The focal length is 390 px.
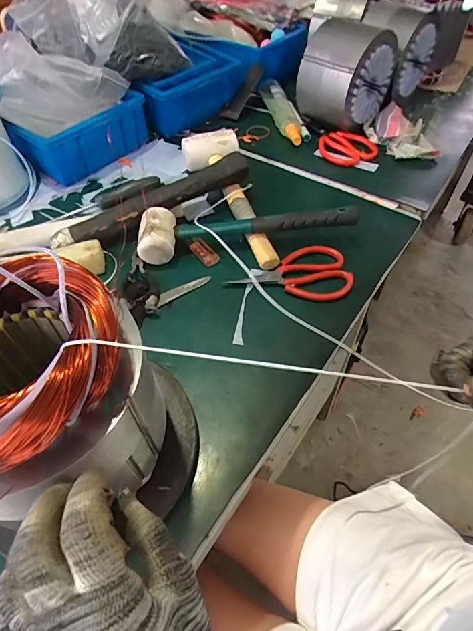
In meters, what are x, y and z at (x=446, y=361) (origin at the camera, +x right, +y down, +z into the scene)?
(0.189, 0.041, 0.351)

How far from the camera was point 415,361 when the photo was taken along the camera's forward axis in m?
1.25

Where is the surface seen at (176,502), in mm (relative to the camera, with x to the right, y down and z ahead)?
(-52, 163, 339)

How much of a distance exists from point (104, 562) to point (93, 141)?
23.73 inches

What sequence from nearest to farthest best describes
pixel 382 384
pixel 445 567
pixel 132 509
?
pixel 132 509 < pixel 445 567 < pixel 382 384

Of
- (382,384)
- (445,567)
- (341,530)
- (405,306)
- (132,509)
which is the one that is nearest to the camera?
(132,509)

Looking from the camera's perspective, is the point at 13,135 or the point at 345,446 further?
the point at 345,446

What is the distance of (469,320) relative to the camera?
1298 millimetres

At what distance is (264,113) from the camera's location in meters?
0.72

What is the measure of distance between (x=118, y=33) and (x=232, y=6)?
0.37m

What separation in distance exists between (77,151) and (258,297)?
0.38 m

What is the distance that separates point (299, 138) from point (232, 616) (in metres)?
0.70

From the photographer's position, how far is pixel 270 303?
0.47 meters

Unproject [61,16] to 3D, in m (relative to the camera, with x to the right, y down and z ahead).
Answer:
(-0.258, -0.442, 0.578)

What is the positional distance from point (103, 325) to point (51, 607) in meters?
0.14

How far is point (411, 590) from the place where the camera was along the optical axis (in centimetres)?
40.1

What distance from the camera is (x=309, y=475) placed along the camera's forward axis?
3.318ft

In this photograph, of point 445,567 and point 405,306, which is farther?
point 405,306

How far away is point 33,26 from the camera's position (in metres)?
0.59

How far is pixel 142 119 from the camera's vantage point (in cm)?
66.6

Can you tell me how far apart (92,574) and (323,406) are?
0.67m

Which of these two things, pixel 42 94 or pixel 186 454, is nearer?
pixel 186 454

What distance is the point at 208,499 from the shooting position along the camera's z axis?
350 millimetres
